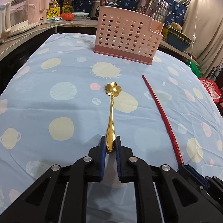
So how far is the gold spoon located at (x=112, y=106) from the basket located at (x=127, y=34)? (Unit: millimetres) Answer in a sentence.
The distance of the gold spoon located at (x=112, y=106) from the basket located at (x=127, y=34) is about 209 mm.
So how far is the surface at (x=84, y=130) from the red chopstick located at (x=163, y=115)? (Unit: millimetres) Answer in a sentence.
The distance of the surface at (x=84, y=130) from the red chopstick located at (x=163, y=115) is about 136 mm.
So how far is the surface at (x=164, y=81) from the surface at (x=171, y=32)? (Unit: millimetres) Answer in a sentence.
The distance of the surface at (x=164, y=81) from the surface at (x=171, y=32) is about 684 mm.
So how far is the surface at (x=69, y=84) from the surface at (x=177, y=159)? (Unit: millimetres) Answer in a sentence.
The distance of the surface at (x=69, y=84) from the surface at (x=177, y=159) is about 225 mm.
